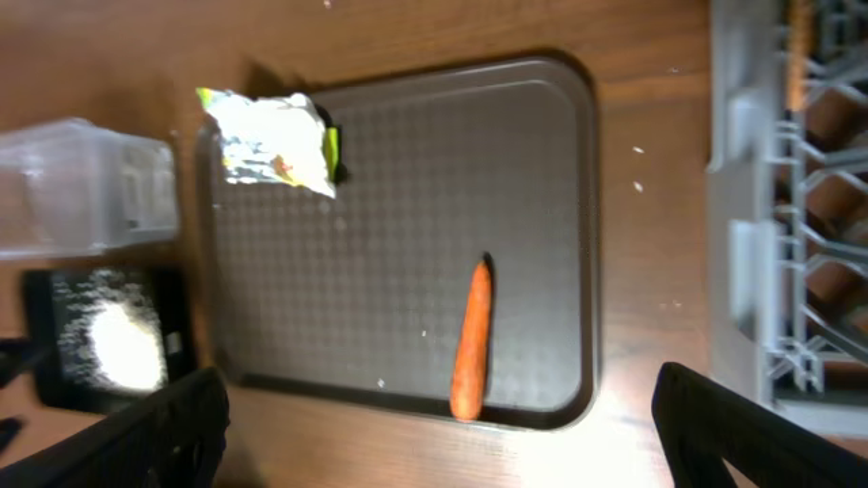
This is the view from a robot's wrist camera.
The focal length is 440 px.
(1) Does the TCP fall short of the carrot @ (x=468, y=378) after 40 centimeters along its heading?
Solution: no
(2) Tell me the sideways distance I'd have to cover to line up with the carrot @ (x=468, y=378). Give it in cm.
Solution: right 3.0 centimeters
